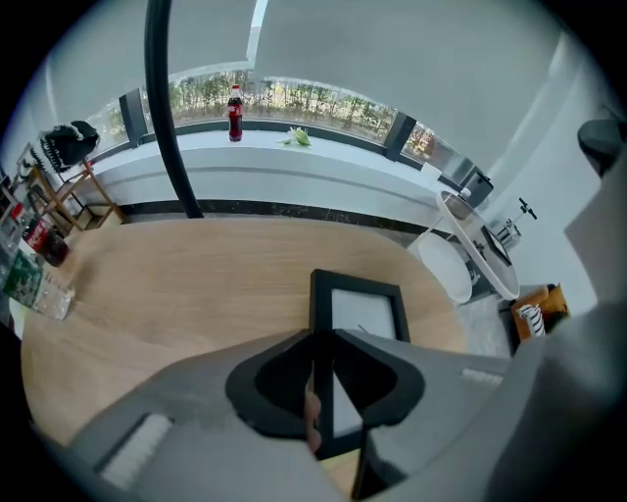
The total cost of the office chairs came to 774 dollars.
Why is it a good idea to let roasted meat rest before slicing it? Resting helps the meat hold on to its juices when it is cut.
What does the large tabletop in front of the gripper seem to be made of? Light-coloured wood
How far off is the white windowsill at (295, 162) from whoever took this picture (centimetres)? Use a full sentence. In camera coordinates, the white windowsill at (295, 162) has a depth of 56.1 cm.
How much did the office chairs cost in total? 774 dollars
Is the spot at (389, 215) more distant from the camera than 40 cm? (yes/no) Yes.
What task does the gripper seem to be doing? It seems to be picking up or placing a black rectangular frame.
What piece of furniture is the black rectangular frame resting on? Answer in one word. Table
